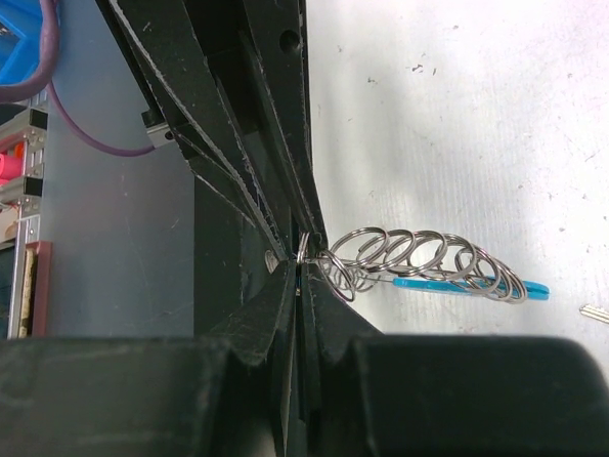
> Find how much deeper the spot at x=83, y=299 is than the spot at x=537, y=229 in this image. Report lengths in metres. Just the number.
0.29
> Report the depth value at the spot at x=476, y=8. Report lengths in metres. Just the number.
0.32
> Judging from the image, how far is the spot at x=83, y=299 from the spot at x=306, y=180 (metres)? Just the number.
0.53
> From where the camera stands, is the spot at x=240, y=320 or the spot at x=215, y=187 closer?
spot at x=240, y=320
